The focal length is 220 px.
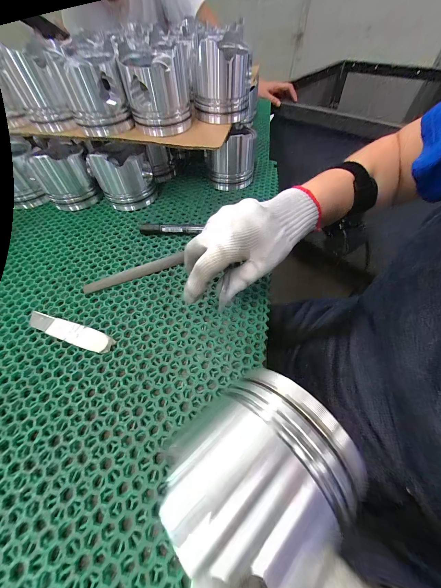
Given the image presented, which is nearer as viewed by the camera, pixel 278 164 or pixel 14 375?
pixel 14 375

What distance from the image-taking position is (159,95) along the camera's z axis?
0.992ft

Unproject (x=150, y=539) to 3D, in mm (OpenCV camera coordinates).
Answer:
(-50, 176, 156)

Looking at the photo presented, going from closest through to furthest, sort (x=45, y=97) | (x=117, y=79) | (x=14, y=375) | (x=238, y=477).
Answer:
(x=238, y=477)
(x=14, y=375)
(x=117, y=79)
(x=45, y=97)

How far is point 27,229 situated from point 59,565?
41.4cm

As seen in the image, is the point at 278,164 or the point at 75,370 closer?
the point at 75,370

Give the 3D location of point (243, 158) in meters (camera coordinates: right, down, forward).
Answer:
(0.041, -0.245, 0.392)

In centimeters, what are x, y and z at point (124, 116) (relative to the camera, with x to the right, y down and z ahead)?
(-14.7, -27.3, 33.5)

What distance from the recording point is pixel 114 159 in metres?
0.371

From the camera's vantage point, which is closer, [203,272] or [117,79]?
[203,272]

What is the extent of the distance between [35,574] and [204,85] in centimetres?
53.4

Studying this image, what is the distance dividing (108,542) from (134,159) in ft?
1.437

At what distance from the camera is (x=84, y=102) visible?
307 millimetres

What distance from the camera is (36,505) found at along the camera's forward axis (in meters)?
0.166

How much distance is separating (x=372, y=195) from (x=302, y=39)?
7.051 ft

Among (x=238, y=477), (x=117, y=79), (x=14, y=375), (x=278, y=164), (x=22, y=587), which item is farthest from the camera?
(x=278, y=164)

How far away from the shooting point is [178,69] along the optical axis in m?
0.285

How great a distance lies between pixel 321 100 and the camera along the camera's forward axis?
4.212ft

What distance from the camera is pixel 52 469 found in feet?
0.584

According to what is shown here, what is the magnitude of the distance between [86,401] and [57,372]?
4.8 cm

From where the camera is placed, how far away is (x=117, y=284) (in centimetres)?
28.8

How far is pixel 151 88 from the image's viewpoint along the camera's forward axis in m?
0.294

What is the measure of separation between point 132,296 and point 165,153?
0.305 m
